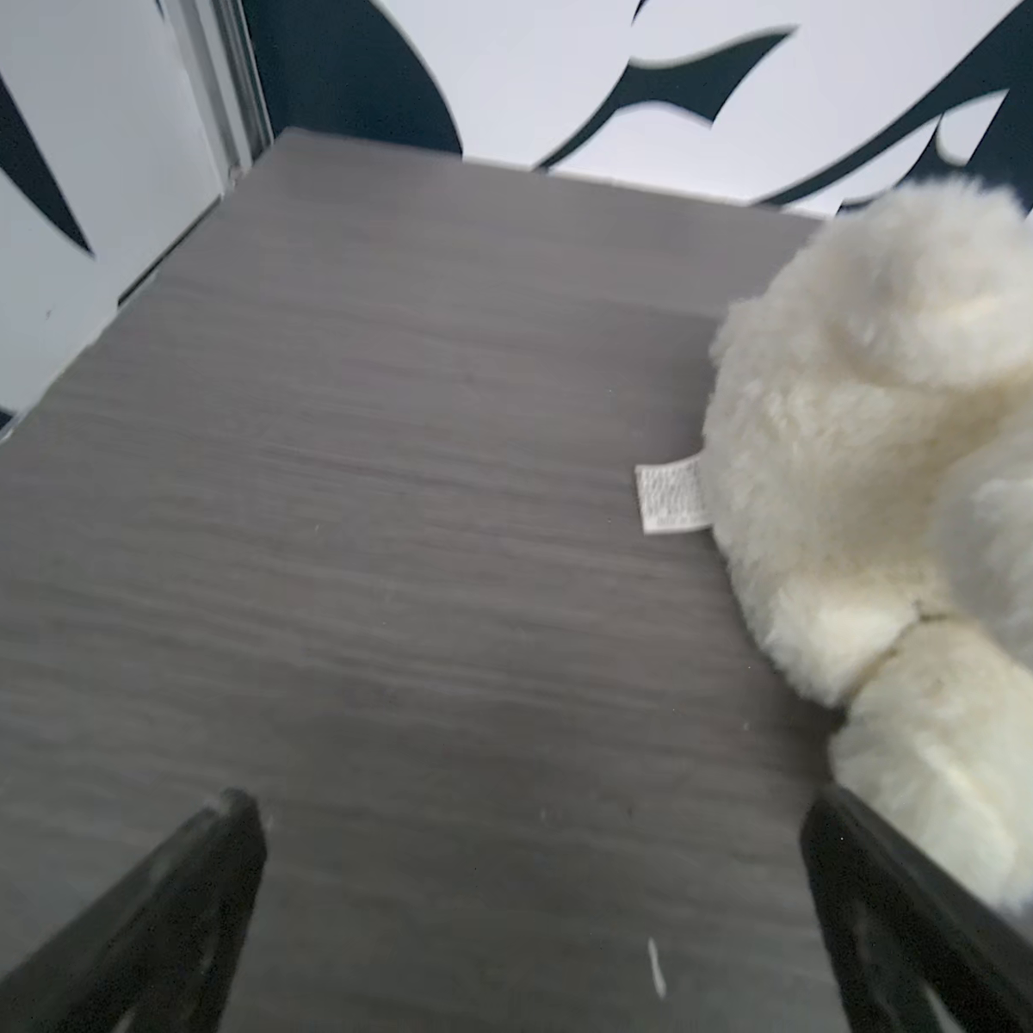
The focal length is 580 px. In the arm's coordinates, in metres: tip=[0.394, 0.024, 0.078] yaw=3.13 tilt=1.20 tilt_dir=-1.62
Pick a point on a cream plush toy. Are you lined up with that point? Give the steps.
Cream plush toy: pixel (977, 493)
Going straight down, the gripper lands at: (499, 889)
Gap right in the image: about 0.080 m
Gap up in the image: about 0.043 m
Image right, in the arm's axes = (cos(yaw), sin(yaw)) = (cos(3.13), sin(3.13)) = (-1.000, 0.012)
Image up, in the arm's axes = (-sin(yaw), cos(yaw)) = (-0.012, -1.000)
Move = gap right * image right + gap up * image up = 0.080 * (-1.000, 0.012) + 0.043 * (-0.012, -1.000) = (-0.081, -0.042) m
New position = tip + move = (0.394, 0.024) + (-0.081, -0.042) = (0.313, -0.018) m
Distance to move = sqrt((-0.081)^2 + (-0.042)^2) = 0.091 m
Lined up (within 0.02 m)? 0.091 >= 0.02, so no
